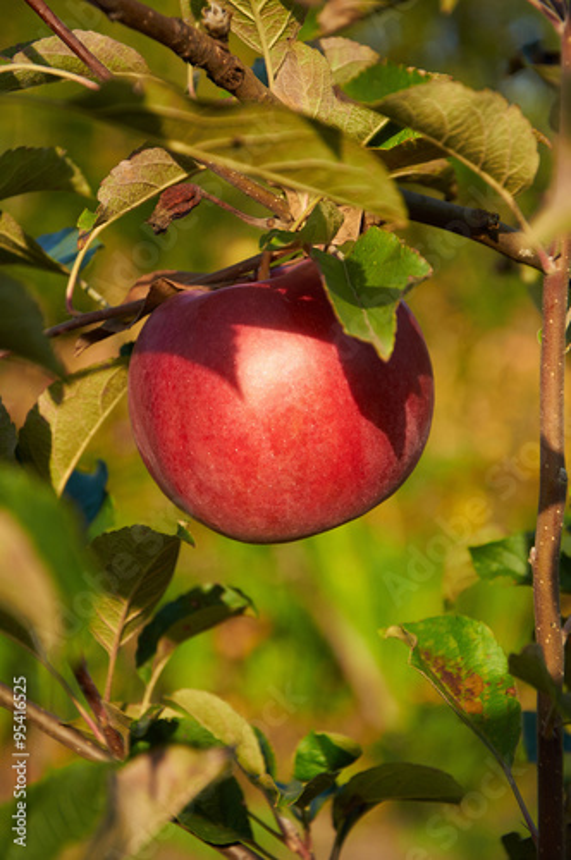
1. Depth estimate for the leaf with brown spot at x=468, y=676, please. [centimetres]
37.6 centimeters
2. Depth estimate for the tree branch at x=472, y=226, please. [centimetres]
34.0 centimeters
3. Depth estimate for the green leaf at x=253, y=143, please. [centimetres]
28.4 centimeters
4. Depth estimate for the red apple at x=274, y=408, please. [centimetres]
36.6 centimeters
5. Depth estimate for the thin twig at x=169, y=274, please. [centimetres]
40.3 centimeters
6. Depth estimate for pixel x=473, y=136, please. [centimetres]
31.8 centimeters
